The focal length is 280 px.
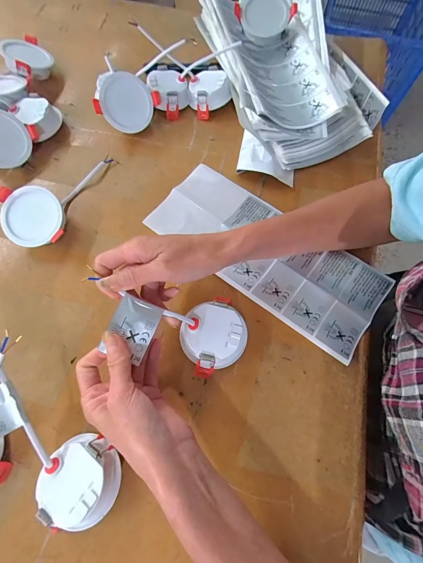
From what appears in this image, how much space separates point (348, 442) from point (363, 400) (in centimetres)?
4.5

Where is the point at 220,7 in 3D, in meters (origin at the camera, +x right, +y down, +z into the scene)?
(0.014, -0.441, 0.456)

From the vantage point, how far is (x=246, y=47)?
0.424 metres

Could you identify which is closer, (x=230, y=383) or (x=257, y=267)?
(x=230, y=383)

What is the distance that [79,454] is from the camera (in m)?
0.251

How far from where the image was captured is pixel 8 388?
0.799ft

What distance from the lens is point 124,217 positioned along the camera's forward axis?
376 mm

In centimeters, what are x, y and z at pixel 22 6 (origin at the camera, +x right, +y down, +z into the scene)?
(-35.6, -51.8, 53.3)

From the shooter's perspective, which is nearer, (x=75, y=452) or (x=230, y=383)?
(x=75, y=452)

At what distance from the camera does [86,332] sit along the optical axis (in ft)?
1.053

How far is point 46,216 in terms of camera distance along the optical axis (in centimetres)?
33.7

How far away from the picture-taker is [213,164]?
41.4cm

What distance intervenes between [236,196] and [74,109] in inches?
11.90

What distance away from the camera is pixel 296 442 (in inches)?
11.09

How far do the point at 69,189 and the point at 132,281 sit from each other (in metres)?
0.224

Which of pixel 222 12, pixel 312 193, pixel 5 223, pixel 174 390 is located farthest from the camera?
pixel 222 12

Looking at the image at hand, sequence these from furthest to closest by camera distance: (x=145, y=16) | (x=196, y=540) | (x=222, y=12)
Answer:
(x=145, y=16) → (x=222, y=12) → (x=196, y=540)

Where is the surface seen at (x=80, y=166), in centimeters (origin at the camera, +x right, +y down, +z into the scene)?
(-18.6, -16.4, 40.4)

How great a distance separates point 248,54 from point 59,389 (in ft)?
1.682

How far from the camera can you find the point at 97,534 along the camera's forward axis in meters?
0.251

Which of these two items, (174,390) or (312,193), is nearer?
(174,390)

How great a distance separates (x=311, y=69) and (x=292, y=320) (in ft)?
1.190
